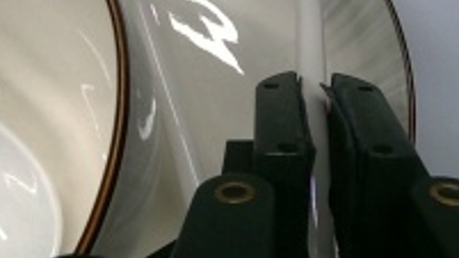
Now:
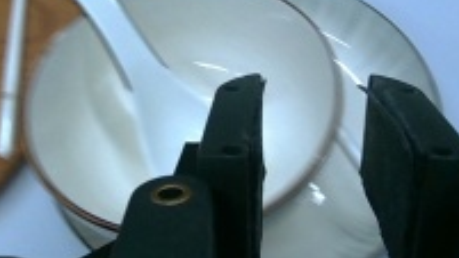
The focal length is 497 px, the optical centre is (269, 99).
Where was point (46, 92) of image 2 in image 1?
out of view
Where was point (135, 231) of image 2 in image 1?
on the gripper
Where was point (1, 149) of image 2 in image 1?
out of view
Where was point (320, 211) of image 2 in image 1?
out of view
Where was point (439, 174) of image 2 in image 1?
on the gripper
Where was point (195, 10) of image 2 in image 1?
out of view
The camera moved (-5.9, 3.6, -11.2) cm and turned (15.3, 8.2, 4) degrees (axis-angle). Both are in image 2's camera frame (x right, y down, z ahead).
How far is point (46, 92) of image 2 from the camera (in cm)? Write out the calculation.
In image 1: out of view, so can't triangulate
Depth by eye ≈ 18.3 cm
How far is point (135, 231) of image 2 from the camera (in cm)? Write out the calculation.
In image 1: it moves with the camera, so can't triangulate
Depth by eye ≈ 6.4 cm
